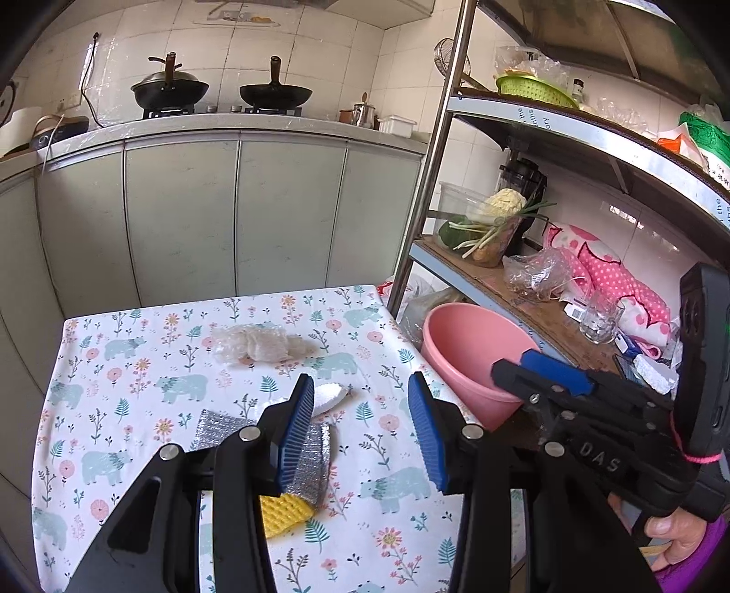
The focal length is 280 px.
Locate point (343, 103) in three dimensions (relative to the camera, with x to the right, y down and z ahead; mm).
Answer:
(-110, -1159, 1266)

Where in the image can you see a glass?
(597, 319)

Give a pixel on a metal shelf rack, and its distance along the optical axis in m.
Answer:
(426, 182), 0.622 m

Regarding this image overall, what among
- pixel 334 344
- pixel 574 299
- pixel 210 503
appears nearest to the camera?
pixel 210 503

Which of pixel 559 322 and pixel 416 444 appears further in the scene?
pixel 559 322

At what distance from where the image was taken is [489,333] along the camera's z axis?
508 mm

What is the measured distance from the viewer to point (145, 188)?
2.038 feet

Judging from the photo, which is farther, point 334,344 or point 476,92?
point 476,92

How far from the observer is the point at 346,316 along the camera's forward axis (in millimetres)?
414

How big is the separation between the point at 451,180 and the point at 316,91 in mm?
900

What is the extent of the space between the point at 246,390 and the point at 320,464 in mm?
115

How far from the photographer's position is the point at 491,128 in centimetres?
60.8

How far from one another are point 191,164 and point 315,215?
1.662 ft

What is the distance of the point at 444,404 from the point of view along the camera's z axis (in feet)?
0.315

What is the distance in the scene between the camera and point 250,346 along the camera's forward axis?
0.284 metres

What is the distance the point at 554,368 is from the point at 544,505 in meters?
0.142

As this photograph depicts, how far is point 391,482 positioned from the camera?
0.219 m

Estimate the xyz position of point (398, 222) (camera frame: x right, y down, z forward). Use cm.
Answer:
(16.5, -40.4, 124.6)

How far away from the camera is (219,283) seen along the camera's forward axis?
965mm

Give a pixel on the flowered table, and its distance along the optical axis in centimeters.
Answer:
[136, 364], 24.9 centimeters
